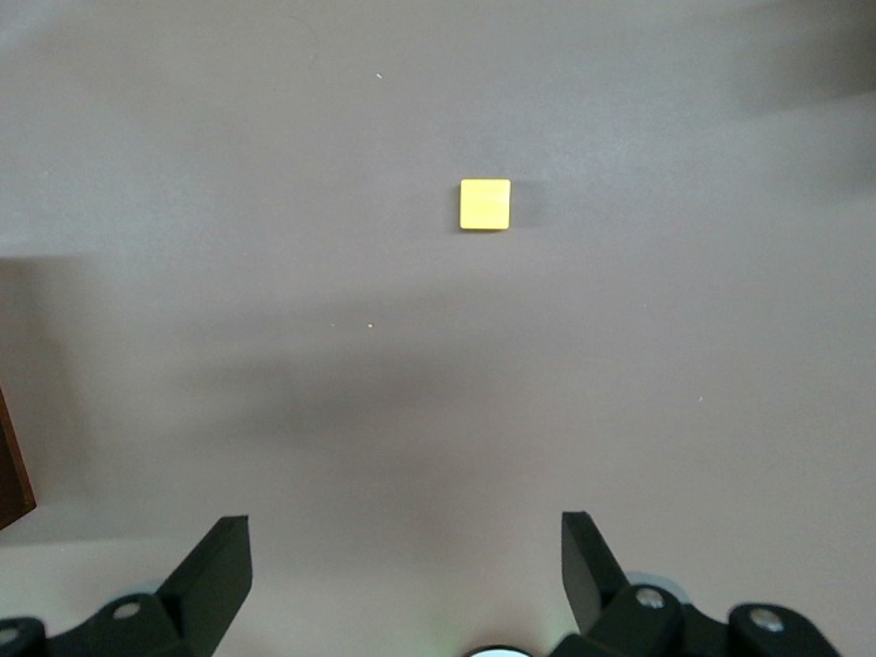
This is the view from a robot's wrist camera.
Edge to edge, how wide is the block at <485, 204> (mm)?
About 52 mm across.
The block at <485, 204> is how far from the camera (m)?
It's 0.542 m away.
